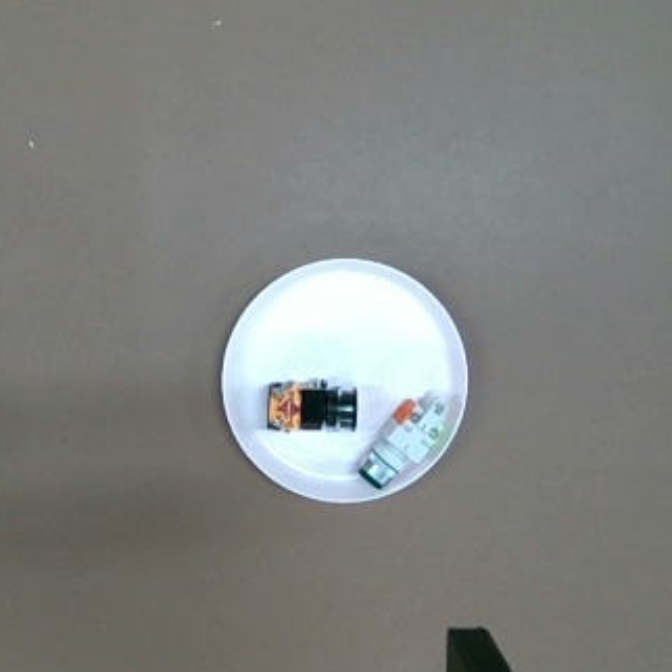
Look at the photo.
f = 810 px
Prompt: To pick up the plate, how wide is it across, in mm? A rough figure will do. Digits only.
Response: 185

